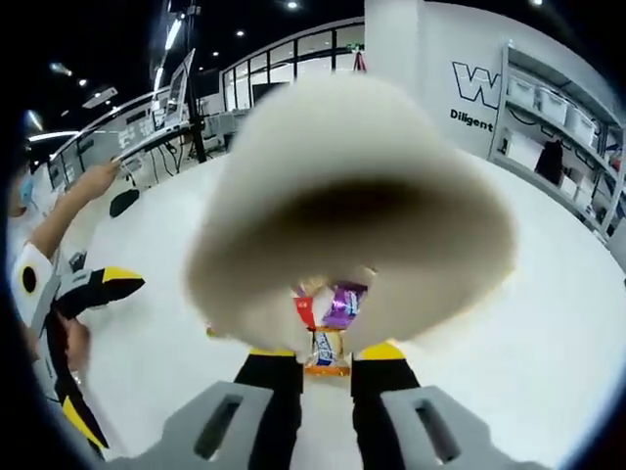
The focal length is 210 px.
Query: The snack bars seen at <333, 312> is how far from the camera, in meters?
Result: The depth of the snack bars seen at <333, 312> is 0.148 meters.
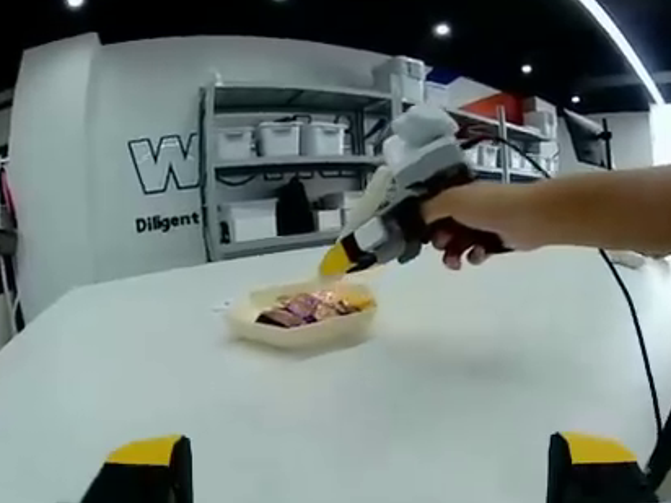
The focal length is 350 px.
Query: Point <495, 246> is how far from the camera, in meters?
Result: The depth of point <495, 246> is 0.295 meters.
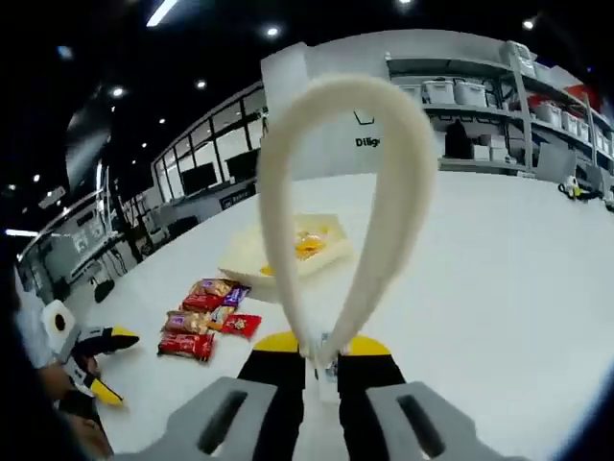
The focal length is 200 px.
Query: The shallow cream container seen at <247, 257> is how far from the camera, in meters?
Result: The depth of the shallow cream container seen at <247, 257> is 0.330 meters.
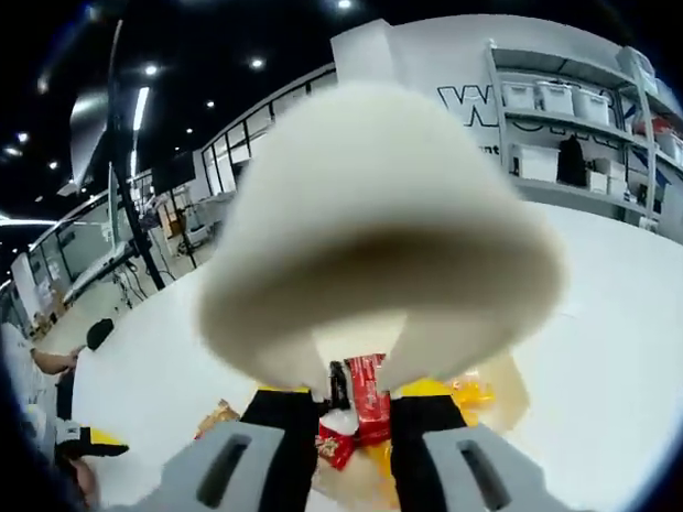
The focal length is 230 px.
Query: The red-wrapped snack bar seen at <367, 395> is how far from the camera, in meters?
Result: The depth of the red-wrapped snack bar seen at <367, 395> is 0.150 meters.
